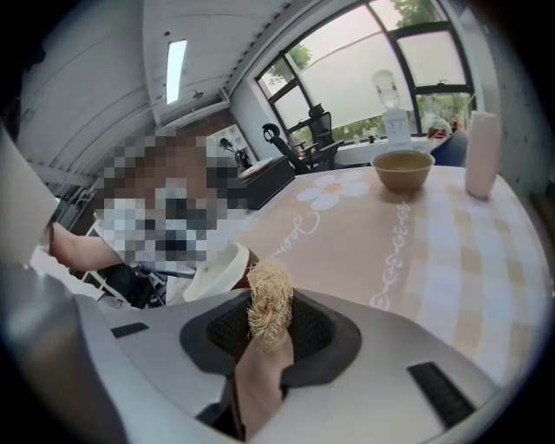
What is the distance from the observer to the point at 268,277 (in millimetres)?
92

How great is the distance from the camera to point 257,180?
0.392 metres

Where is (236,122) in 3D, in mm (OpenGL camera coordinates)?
(-1038, 2813, -3014)

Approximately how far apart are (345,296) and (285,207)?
253mm

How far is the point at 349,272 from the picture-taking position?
0.441 ft

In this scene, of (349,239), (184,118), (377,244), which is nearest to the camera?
(377,244)

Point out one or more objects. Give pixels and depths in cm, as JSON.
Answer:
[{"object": "straw-coloured fibre scrubber", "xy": [270, 299], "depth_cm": 8.2}]

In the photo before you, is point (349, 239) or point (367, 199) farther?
point (367, 199)

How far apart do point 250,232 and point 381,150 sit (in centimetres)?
230.9

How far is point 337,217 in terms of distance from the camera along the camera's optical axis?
215 millimetres

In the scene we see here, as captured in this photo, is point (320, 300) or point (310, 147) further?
point (310, 147)

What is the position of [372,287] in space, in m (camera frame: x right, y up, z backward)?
(0.102, -0.065, -0.109)

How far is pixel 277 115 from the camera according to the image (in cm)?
249.8

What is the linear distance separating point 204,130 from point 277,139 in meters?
2.823

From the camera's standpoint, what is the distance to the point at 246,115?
2668mm

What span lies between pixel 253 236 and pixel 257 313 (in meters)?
0.229

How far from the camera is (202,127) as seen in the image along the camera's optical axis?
2.573 m

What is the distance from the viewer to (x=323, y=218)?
0.763ft
